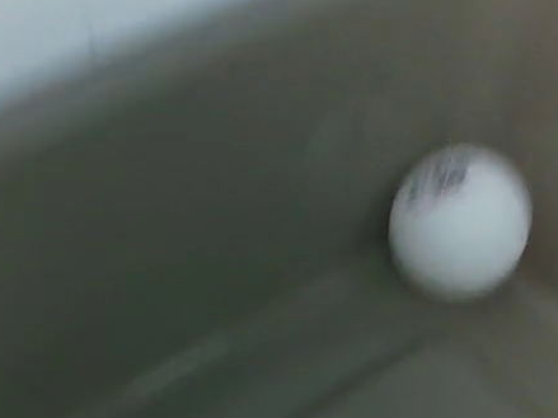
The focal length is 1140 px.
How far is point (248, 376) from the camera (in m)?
0.344
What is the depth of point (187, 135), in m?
0.279
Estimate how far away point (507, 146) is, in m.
0.353
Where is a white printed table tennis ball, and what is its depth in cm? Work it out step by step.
Pixel: (463, 210)
Opposite edges: (426, 291), (495, 152)
Size in the image = √((495 - 426)² + (291 - 152)²) = 155 px
Actual size ≈ 4.8 cm
Distance = focal length · actual size / size in the image = 1140 · 4.8 / 155 = 35.3 cm
